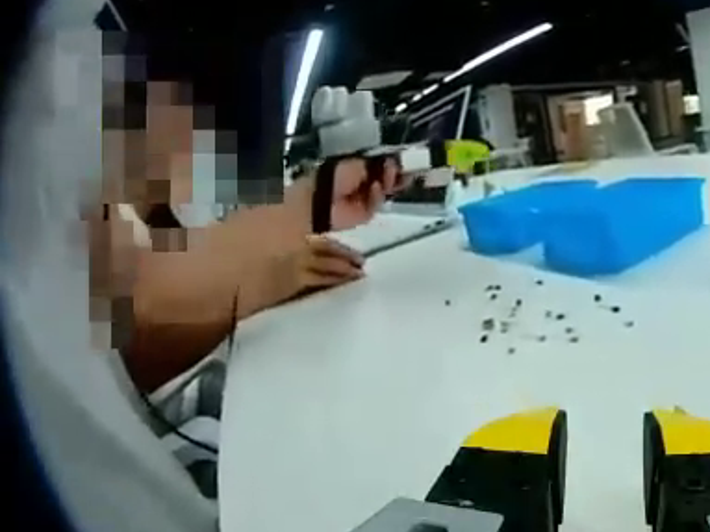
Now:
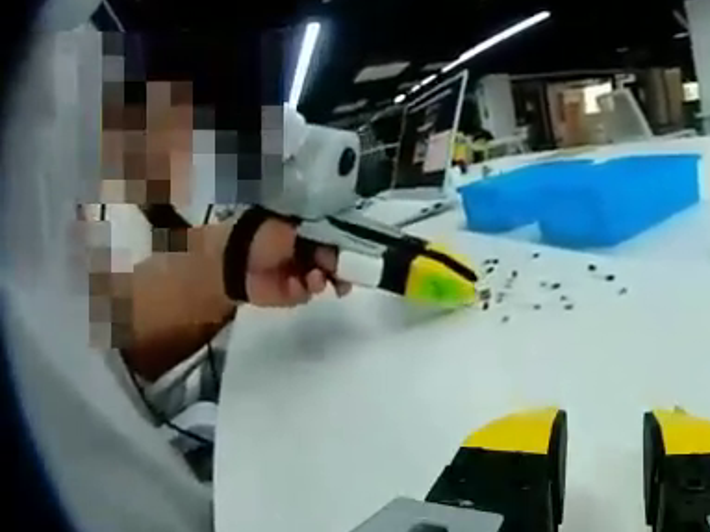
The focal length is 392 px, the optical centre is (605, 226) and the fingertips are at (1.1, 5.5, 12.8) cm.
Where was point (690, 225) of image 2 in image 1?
[694, 251]
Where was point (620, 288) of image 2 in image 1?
[626, 320]
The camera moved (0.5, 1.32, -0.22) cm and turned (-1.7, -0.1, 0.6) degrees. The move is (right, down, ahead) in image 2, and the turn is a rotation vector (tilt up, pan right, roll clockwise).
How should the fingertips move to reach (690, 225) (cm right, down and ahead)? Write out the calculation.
Same point in image 1: (694, 251)
Lens distortion: too large to triangulate
Estimated depth ≈ 36.5 cm
Right of the camera = (x - centre x) · depth / focal length = (690 - 605) · 36.5 / 392 = 7.9 cm
Down from the camera = (y - centre y) · depth / focal length = (225 - 226) · 36.5 / 392 = -0.1 cm
From the fingertips = (right, down, depth) - fingertips = (7.9, -0.1, 36.5) - (1.1, 5.5, 12.8) = (6.8, -5.6, 23.7) cm
Between the fingers? no
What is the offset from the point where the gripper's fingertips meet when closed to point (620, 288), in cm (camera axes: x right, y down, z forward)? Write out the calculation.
Same point in image 1: (626, 320)
Lens distortion: small
Without the rotation = (626, 320) rotated by (1.7, 0.1, -0.6) degrees = (627, 308)
Disparity in y = 308 - 288 = 20 px
Pixels from centre = 308 - 226 = 82 px
Depth = (focal length · move down - pixels from centre · move ahead) / disparity = (392 · 1.32 - 82 · (-0.22)) / 20 = (517.44 - (-18.04)) / 20 = 535.48 / 20 = 26.8 cm
Right of the camera = (x - centre x) · depth / focal length = (620 - 605) · 26.8 / 392 = 1.0 cm
Down from the camera = (y - centre y) · depth / focal length = (288 - 226) · 26.8 / 392 = 4.2 cm
From the fingertips = (right, down, depth) - fingertips = (1.0, 4.2, 26.8) - (1.1, 5.5, 12.8) = (-0.1, -1.3, 14.0) cm
Between the fingers? no
